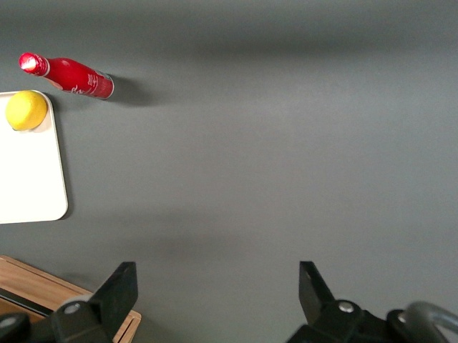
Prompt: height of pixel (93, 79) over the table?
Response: Roughly 7.4 cm.

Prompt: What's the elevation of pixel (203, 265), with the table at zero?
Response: Roughly 0.0 cm.

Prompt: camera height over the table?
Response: Roughly 55.3 cm.

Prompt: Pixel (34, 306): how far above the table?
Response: Roughly 9.3 cm.

